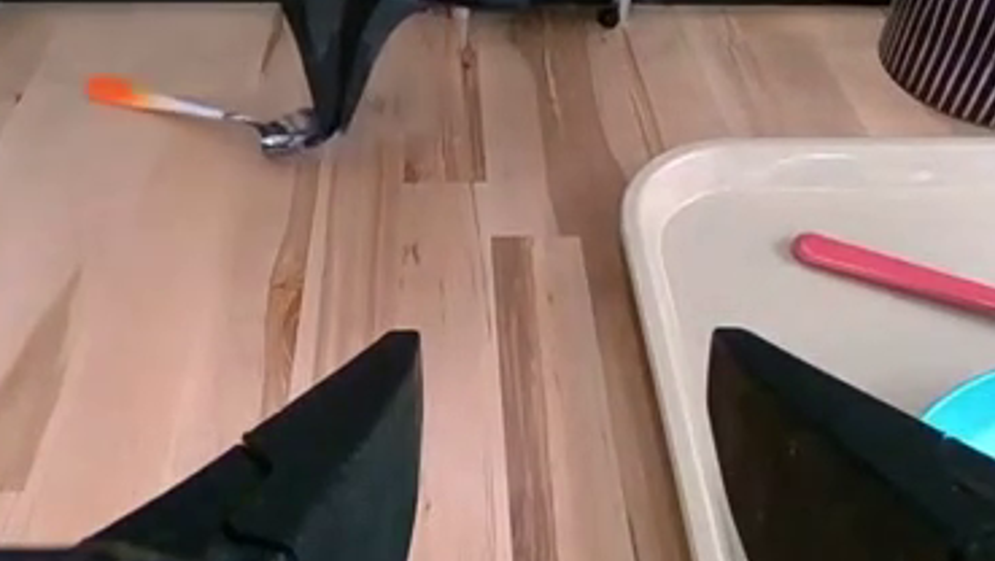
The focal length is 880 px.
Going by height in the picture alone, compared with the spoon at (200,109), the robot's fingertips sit lower.
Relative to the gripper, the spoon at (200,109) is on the left.
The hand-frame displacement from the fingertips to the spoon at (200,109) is 17.5 cm to the left, 6.1 cm down and 37.8 cm forward.
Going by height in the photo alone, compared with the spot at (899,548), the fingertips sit higher.
